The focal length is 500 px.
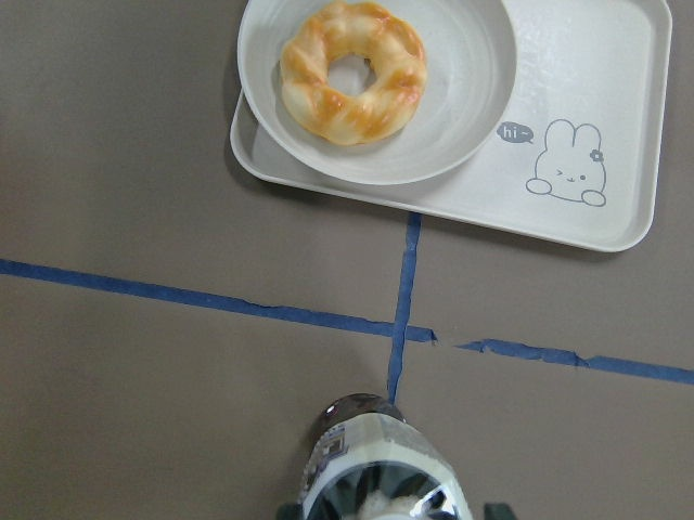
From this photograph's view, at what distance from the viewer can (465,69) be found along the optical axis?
15.00 inches

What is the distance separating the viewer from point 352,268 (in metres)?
0.36

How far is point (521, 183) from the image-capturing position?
0.38 m

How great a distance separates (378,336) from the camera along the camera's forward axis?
0.35 meters

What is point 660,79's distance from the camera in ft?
1.28

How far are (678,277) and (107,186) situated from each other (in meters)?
0.42

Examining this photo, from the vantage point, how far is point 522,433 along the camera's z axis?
34.7 cm

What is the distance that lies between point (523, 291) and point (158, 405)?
0.27 m

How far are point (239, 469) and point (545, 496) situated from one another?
209 millimetres

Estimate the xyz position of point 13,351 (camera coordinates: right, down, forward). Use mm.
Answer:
(-231, 64, 344)

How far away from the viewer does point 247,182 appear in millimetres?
369

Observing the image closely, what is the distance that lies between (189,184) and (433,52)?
210 mm

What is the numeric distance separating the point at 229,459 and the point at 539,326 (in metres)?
0.23

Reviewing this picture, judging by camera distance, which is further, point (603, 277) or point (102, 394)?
point (603, 277)

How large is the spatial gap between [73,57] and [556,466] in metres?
0.46

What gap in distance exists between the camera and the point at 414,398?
0.35 meters

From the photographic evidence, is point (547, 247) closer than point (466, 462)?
No

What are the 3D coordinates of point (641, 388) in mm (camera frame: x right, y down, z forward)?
(208, 92, 355)

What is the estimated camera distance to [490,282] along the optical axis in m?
0.36

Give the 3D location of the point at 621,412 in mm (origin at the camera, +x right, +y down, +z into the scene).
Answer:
(192, 108, 352)
